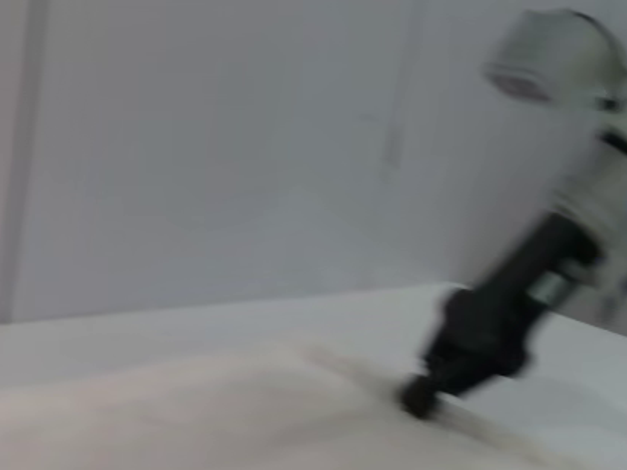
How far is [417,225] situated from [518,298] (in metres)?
0.436

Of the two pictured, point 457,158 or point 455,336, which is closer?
point 455,336

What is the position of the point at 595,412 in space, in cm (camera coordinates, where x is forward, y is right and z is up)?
(64.9, 19.5, -12.3)

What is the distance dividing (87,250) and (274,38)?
0.220 metres

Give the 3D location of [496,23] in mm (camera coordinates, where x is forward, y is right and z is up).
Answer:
(965, 189, 219)

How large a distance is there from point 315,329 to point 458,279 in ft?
1.183

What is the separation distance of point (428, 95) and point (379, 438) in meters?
0.465

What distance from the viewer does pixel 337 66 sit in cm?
77.8

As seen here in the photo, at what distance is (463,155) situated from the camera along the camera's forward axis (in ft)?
3.218

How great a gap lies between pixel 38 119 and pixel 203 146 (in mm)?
144

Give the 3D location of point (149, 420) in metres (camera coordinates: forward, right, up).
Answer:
(0.479, -0.085, -0.096)

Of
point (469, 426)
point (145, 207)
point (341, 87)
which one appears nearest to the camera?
point (469, 426)

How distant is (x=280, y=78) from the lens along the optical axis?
72.7 centimetres

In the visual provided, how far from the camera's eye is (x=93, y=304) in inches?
25.18

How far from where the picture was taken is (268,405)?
53.2 centimetres

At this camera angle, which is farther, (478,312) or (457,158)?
(457,158)

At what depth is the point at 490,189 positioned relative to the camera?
41.13 inches

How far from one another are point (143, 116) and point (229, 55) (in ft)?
0.286

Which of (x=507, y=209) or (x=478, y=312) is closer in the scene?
(x=478, y=312)

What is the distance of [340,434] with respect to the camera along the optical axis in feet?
1.673

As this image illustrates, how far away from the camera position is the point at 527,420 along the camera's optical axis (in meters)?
0.605

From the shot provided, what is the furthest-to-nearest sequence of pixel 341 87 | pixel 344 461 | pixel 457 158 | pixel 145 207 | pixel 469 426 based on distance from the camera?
1. pixel 457 158
2. pixel 341 87
3. pixel 145 207
4. pixel 469 426
5. pixel 344 461

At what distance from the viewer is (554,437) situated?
1.917 ft
